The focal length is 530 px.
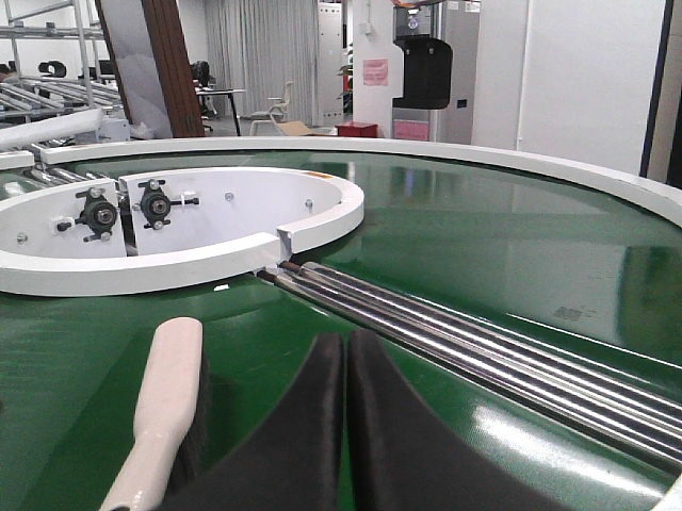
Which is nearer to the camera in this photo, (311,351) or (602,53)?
(311,351)

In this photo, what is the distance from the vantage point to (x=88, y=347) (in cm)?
50.7

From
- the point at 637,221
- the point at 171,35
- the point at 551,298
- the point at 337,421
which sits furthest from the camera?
the point at 171,35

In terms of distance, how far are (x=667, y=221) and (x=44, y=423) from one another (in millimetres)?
885

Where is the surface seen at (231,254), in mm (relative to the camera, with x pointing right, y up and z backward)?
(-136, -22, -648)

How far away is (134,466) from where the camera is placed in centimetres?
26.2

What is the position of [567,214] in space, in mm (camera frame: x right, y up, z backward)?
(386, 39, -909)

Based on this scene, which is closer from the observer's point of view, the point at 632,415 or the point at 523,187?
the point at 632,415

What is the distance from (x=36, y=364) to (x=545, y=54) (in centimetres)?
342.6

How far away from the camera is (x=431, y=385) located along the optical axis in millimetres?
443

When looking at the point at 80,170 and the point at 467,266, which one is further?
the point at 80,170

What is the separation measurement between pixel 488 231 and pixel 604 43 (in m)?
2.76

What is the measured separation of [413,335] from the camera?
1.718 feet

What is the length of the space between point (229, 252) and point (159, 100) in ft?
5.28

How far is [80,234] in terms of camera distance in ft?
3.28

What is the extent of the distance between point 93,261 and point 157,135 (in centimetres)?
169.6

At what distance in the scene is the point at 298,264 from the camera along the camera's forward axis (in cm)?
72.1

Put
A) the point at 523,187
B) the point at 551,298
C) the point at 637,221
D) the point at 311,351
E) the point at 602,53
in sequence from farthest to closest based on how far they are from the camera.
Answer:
1. the point at 602,53
2. the point at 523,187
3. the point at 637,221
4. the point at 551,298
5. the point at 311,351

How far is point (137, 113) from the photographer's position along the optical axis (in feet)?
7.38

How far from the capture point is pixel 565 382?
17.49 inches

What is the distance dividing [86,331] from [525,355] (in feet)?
1.41

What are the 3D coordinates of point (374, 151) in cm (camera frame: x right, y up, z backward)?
(9.8, 25.9, -158.9)

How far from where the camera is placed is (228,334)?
527mm
